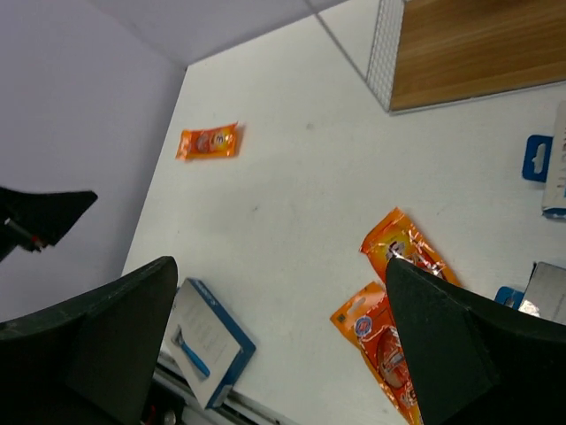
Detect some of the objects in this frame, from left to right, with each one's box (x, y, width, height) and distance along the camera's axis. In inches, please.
white and blue box: [164, 278, 92, 130], 21.0 in
orange snack packet: [176, 123, 61, 37], 28.3 in
orange snack packet: [331, 282, 92, 143], 16.3 in
orange snack packet: [360, 208, 101, 78], 16.7 in

